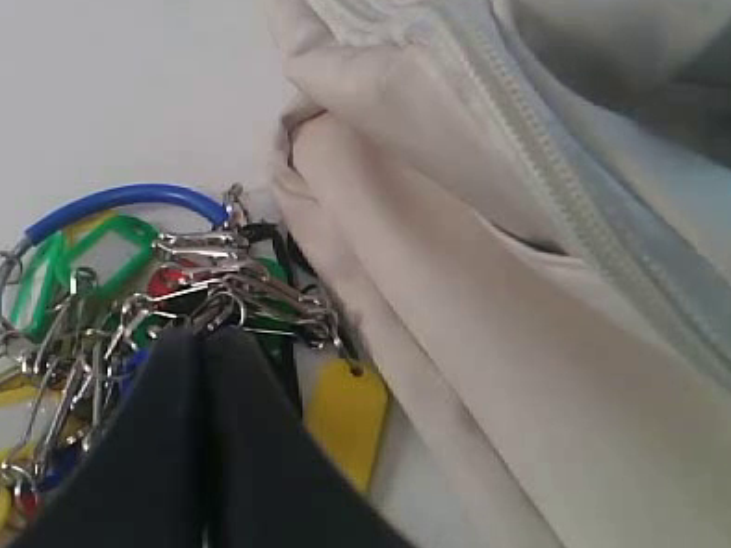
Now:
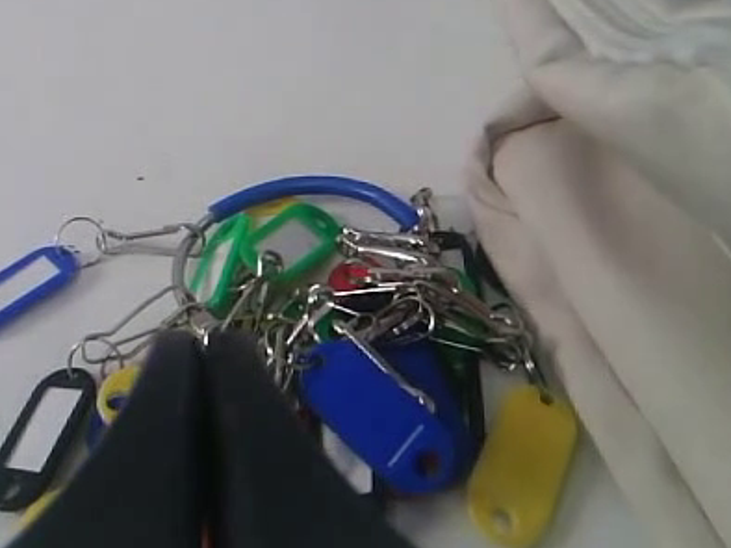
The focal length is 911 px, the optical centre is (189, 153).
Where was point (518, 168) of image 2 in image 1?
[314, 154]
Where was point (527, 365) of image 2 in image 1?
[335, 341]
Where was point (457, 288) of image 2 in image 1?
[266, 277]
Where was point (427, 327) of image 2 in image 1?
[239, 319]
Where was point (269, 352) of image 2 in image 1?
[87, 369]
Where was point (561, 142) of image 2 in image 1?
[348, 125]
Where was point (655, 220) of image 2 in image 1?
[433, 188]
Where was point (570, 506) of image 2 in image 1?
[384, 470]
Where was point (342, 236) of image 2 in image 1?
[157, 242]
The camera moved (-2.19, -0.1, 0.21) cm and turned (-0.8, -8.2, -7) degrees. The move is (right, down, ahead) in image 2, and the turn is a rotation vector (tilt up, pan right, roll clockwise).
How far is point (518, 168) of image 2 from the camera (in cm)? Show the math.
Same point in image 1: (314, 154)
Lens distortion: small
Without the rotation = (314, 154) rotated by (0.8, 8.2, 7) degrees = (450, 165)
Disparity in x = 450 - 518 = -68 px
Pixels from centre = 450 - 189 = 261 px
Depth = (focal length × move right - pixels from centre × move ahead) / disparity = (911 × (-2.19) - 261 × 0.21) / (-68) = (-1995.09 - 54.81) / (-68) = -2049.9 / (-68) = 30.1 cm
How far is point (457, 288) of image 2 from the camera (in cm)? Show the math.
Same point in image 1: (266, 277)
Lens distortion: small
Without the rotation = (266, 277) rotated by (0.8, 8.2, 7) degrees = (384, 283)
Disparity in x = 384 - 457 = -73 px
Pixels from centre = 384 - 189 = 195 px
Depth = (focal length × move right - pixels from centre × move ahead) / disparity = (911 × (-2.19) - 195 × 0.21) / (-73) = (-1995.09 - 40.95) / (-73) = -2036.04 / (-73) = 27.9 cm
